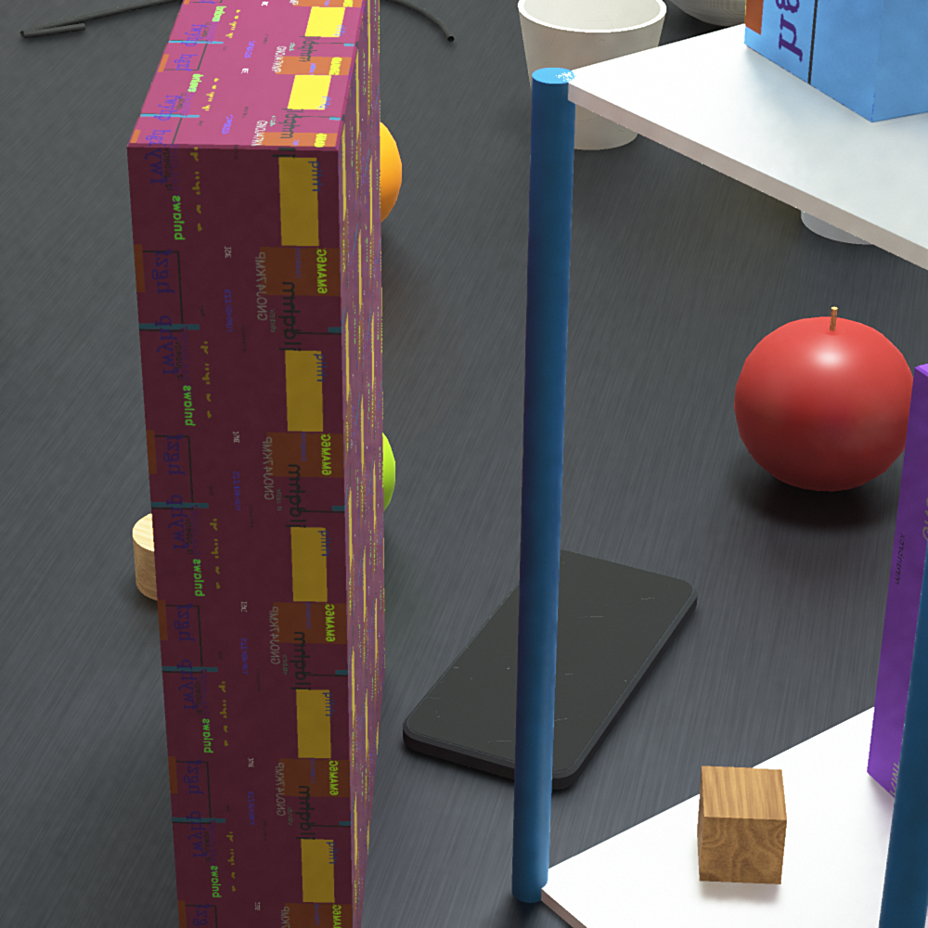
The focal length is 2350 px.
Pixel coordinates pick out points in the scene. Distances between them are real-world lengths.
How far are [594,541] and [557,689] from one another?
12.1 centimetres

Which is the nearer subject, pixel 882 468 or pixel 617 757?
pixel 617 757

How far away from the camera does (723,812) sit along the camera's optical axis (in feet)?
2.59

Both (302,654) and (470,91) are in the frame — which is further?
(470,91)

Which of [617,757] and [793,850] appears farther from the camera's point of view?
[617,757]

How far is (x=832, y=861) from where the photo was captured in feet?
2.66

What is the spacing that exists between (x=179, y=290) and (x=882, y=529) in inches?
18.22

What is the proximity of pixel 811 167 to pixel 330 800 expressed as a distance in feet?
0.81

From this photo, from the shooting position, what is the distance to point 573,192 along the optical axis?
131.5 cm

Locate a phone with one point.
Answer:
(591, 669)

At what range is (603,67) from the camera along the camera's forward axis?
66.1 cm

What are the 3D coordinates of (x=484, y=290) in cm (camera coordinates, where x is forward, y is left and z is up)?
(120.6, -1.1, 8.9)

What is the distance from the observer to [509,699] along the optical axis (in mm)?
885

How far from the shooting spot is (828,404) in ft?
3.25

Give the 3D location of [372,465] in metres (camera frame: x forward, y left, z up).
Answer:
(0.799, 0.031, 0.000)

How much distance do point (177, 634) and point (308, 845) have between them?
0.09 m

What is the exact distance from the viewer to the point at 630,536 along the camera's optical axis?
1.00 metres

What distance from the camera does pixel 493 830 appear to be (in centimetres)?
83.1
